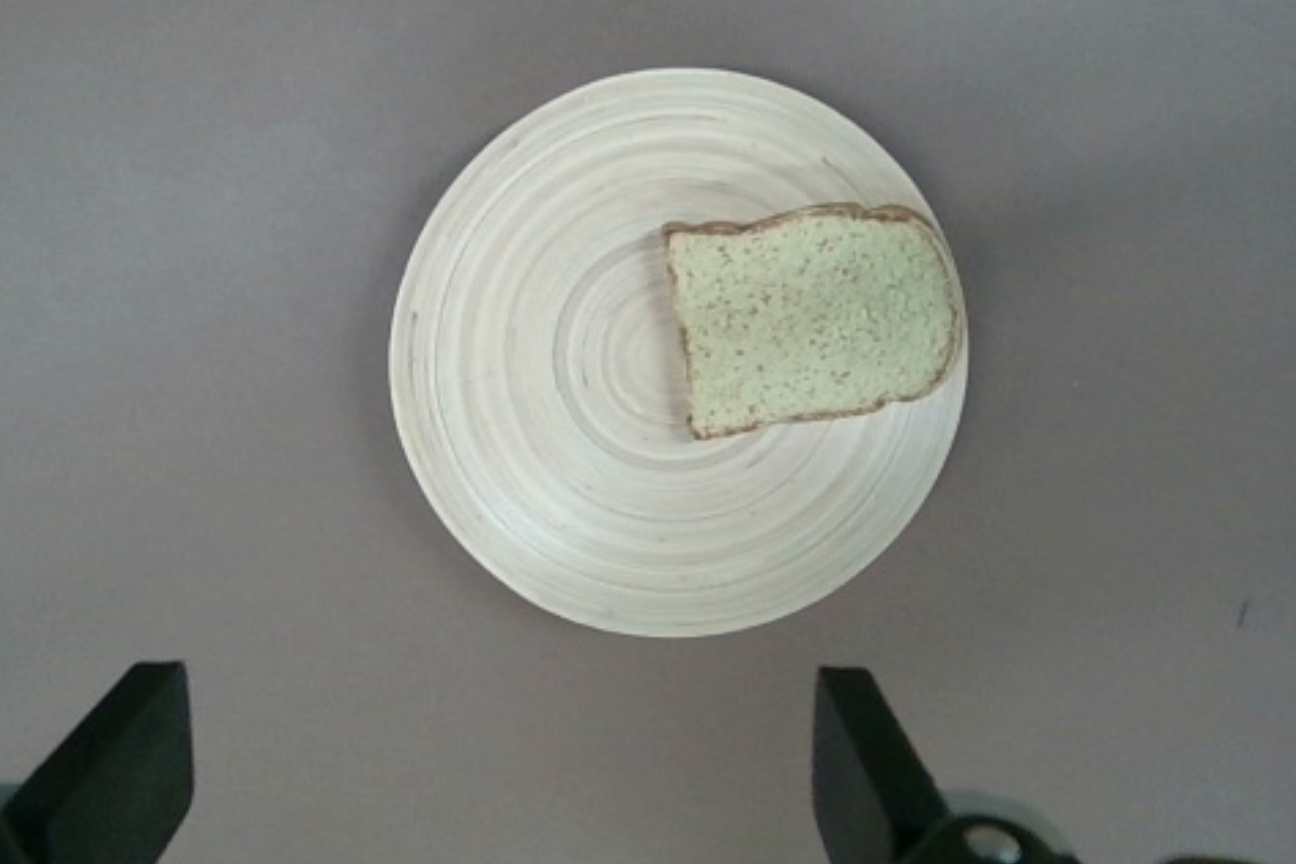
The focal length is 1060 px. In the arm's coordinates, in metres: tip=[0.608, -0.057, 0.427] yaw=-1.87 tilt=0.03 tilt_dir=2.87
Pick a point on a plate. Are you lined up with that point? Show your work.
Plate: pixel (537, 370)
Spot straight below the gripper: (550, 353)
Offset right in the picture ≈ -0.007 m
Offset up in the picture ≈ -0.010 m
Picture right, in the arm's axes = (cos(yaw), sin(yaw)) = (cos(-1.87), sin(-1.87)) = (-0.295, -0.956)
Picture up, in the arm's axes = (-sin(yaw), cos(yaw)) = (0.956, -0.295)
Move = offset right × picture right + offset up × picture up = -0.007 × (-0.295, -0.956) + (-0.010) × (0.956, -0.295) = (-0.007, 0.010) m
New position = tip + move = (0.608, -0.057) + (-0.007, 0.010) = (0.601, -0.047) m
Distance to move = √((-0.007)² + 0.010²) = 0.012 m
Lined up (within 0.02 m)? 0.012 < 0.02, so yes
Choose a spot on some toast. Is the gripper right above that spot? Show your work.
Toast: pixel (813, 318)
Spot straight below the gripper: (550, 353)
Offset right in the picture ≈ 0.139 m
Offset up in the picture ≈ 0.019 m
Picture right, in the arm's axes = (cos(yaw), sin(yaw)) = (cos(-1.87), sin(-1.87)) = (-0.295, -0.956)
Picture up, in the arm's axes = (-sin(yaw), cos(yaw)) = (0.956, -0.295)
Move = offset right × picture right + offset up × picture up = 0.139 × (-0.295, -0.956) + 0.019 × (0.956, -0.295) = (-0.023, -0.138) m
New position = tip + move = (0.608, -0.057) + (-0.023, -0.138) = (0.585, -0.195) m
Distance to move = √((-0.023)² + (-0.138)²) = 0.140 m
Lined up (within 0.02 m)? 0.140 ≥ 0.02, so no
